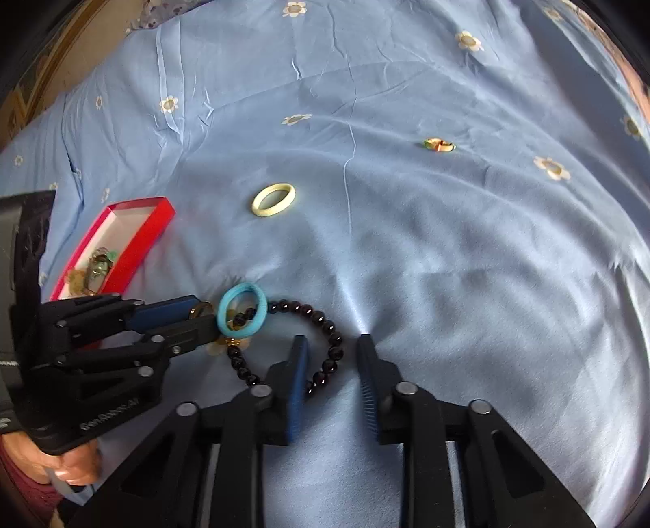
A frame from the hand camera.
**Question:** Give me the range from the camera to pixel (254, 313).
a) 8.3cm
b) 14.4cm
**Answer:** b

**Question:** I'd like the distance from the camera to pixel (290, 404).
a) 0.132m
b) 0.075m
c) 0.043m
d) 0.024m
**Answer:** b

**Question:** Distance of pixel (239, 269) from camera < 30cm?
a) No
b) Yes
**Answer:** b

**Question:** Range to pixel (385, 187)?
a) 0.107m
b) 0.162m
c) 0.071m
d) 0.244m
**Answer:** b

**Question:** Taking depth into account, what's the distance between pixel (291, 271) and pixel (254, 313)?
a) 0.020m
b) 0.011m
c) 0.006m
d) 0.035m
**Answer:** d

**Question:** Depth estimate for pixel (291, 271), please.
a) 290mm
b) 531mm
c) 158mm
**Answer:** c

